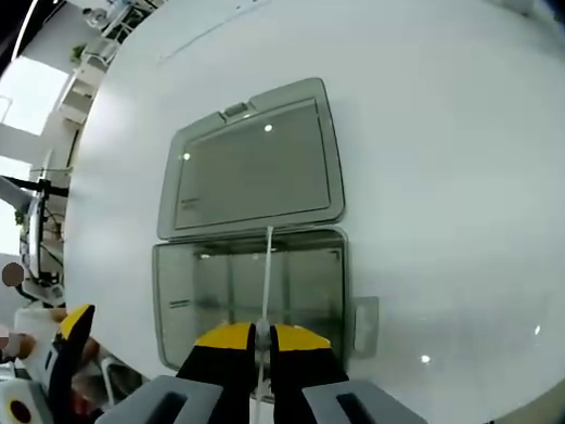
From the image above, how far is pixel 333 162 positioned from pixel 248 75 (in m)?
0.17

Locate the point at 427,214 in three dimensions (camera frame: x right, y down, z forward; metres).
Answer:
(0.102, 0.000, 0.138)

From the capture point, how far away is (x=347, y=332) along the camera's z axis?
0.350ft

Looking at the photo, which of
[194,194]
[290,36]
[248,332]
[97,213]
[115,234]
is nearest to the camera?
[248,332]

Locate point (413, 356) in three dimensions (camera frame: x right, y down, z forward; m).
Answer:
(0.097, 0.101, 0.121)

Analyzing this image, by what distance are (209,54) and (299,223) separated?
30.5cm

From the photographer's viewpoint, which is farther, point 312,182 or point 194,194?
point 194,194

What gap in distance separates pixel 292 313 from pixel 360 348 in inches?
2.81

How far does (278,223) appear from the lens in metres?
0.15

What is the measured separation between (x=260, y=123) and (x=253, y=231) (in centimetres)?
8.9

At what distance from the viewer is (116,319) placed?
26.9cm

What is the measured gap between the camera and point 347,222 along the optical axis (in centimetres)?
16.1

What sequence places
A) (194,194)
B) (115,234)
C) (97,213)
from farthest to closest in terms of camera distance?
(97,213) → (115,234) → (194,194)

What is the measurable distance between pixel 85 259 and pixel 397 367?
0.56 metres

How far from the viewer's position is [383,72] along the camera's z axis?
166mm

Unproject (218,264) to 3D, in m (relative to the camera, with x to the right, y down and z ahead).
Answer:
(-0.058, 0.047, 0.199)

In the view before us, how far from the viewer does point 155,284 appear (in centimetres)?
17.1

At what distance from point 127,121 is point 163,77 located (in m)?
0.11

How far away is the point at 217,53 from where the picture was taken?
0.27 metres

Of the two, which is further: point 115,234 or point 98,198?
point 98,198

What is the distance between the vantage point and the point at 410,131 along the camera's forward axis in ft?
0.49

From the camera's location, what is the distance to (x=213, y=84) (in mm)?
253

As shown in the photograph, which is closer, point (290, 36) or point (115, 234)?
point (290, 36)
